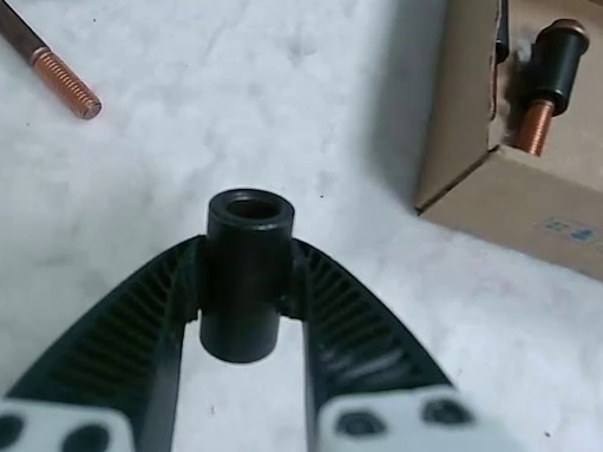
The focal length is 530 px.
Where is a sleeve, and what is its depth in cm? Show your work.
Location: (249, 300)
Edge pixels: (243, 188), (253, 362)
Size in pixels = √((253 − 243)² + (362 − 188)²) = 174 px
Real size ≈ 4.2 cm
Depth = focal length × real size ÷ size in pixels = 530 × 4.2 ÷ 174 = 12.8 cm
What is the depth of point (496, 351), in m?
0.174
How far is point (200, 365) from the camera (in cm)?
16.3
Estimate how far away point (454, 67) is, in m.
0.205
